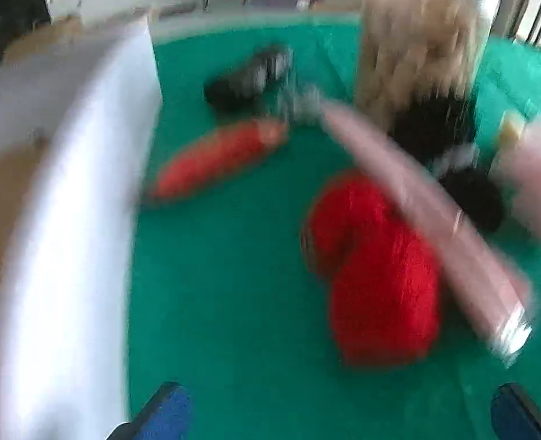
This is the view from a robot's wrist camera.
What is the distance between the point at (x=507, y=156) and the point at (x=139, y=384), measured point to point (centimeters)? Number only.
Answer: 30.6
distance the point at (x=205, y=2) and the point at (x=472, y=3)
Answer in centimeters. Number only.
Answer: 256.9
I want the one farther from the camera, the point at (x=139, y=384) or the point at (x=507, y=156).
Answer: point at (x=507, y=156)
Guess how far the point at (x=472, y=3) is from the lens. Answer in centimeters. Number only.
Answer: 20.5
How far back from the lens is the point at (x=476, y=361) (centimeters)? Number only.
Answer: 17.9
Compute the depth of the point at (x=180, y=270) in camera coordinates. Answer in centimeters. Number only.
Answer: 24.4
